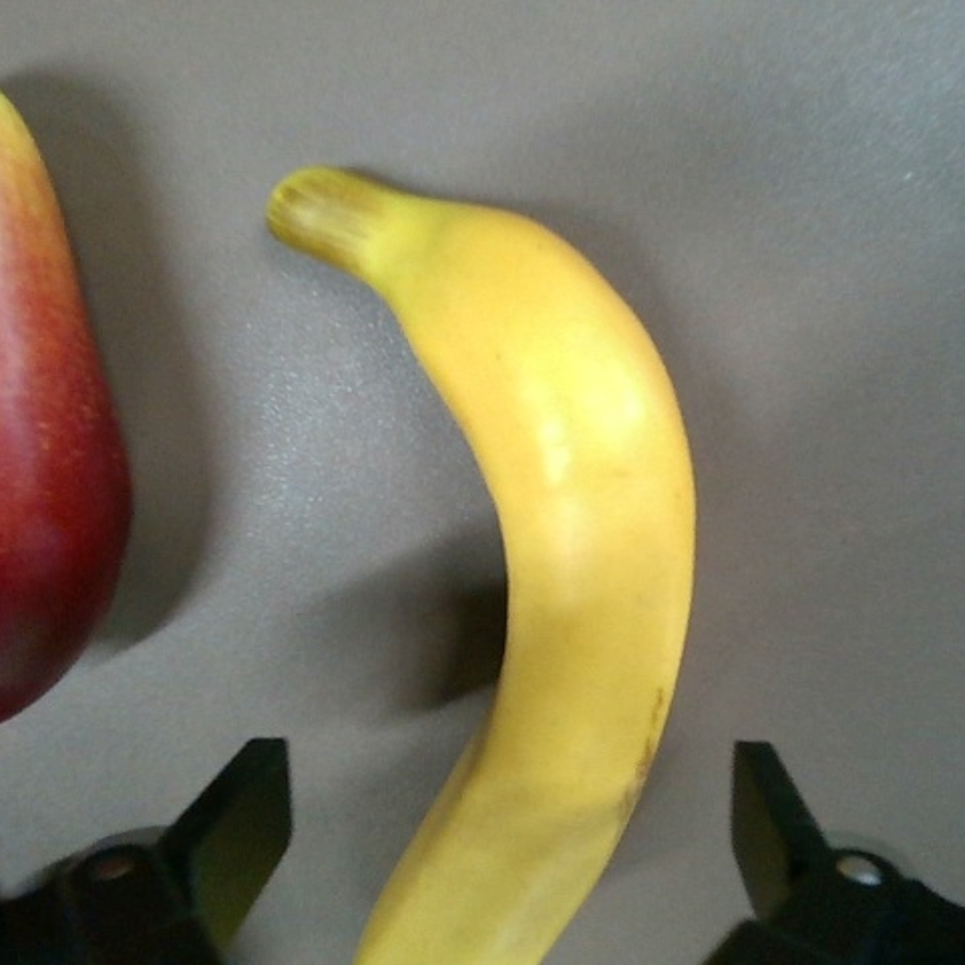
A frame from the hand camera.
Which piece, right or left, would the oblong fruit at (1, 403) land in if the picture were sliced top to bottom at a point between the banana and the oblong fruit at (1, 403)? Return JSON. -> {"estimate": "left"}
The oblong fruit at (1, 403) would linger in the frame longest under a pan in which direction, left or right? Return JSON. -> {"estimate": "left"}
